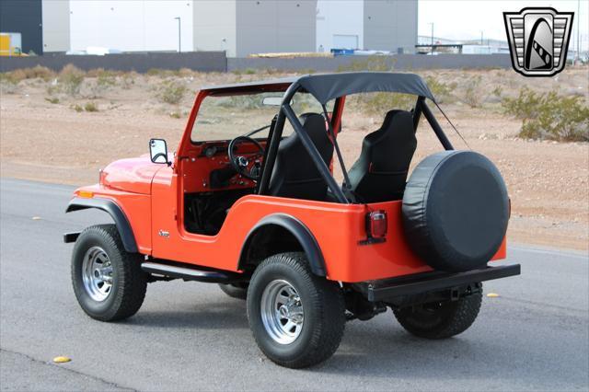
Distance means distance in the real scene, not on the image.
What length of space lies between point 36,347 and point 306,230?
2.35 m

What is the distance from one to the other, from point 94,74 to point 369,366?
5899cm

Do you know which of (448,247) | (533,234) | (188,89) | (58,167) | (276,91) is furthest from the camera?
(188,89)

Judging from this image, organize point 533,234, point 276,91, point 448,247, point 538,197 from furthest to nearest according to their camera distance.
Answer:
point 538,197 > point 533,234 > point 276,91 > point 448,247

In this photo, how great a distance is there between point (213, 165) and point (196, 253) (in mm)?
855

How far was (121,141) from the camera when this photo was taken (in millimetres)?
27781

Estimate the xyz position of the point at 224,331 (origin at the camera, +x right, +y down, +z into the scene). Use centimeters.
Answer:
(-56, 107, 751)

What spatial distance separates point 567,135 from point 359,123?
7417mm

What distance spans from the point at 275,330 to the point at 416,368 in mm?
1003

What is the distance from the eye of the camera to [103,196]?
7.84 metres

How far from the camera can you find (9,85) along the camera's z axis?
170 feet

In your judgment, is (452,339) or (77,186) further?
(77,186)

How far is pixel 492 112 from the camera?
35.7 metres

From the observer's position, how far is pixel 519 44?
4184 cm

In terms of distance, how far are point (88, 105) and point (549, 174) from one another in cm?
2506

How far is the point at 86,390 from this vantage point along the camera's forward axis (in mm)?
6039

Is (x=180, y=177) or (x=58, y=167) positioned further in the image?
(x=58, y=167)

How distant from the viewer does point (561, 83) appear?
50625mm

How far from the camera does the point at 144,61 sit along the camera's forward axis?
6825 centimetres

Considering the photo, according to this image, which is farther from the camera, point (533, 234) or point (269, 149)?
point (533, 234)

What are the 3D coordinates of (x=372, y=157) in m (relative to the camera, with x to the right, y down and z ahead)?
(0.55, -0.27, 6.71)

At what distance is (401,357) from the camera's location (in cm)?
681

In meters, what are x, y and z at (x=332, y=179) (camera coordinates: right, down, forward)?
(0.25, -0.11, 6.20)
